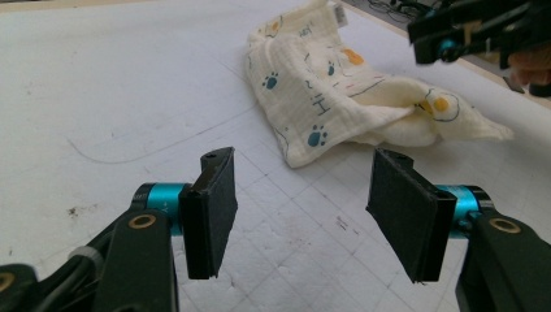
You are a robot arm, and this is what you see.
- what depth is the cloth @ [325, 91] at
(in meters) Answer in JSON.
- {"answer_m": 0.205}
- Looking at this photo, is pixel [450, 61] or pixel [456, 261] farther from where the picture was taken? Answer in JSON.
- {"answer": "pixel [450, 61]"}
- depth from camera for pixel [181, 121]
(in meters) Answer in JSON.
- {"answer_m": 0.207}
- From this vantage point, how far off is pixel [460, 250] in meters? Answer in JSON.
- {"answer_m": 0.177}
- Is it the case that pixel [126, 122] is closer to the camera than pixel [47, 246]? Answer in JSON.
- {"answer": false}
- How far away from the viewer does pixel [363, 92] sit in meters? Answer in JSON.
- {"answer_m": 0.231}
